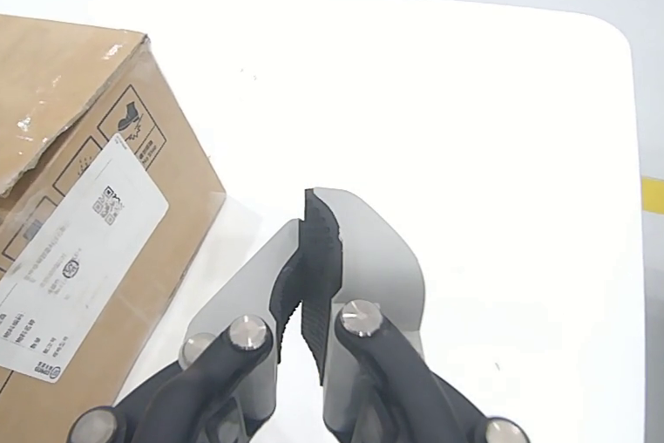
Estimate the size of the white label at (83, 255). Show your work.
Actual size ≈ 12.4 cm
Endpoints: (2, 365), (146, 171)
Apparent size = √((146 − 2)² + (365 − 171)²) = 242 px
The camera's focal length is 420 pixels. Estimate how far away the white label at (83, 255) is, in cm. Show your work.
Distance from the camera = focal length × actual size / apparent size = 420 × 12.4 / 242 = 21.5 cm
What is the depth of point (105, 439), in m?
0.068
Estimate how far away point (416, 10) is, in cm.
45.9
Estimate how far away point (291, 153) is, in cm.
38.2
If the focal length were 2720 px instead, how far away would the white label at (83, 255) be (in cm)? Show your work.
Distance from the camera = focal length × actual size / apparent size = 2720 × 12.4 / 242 = 139.4 cm
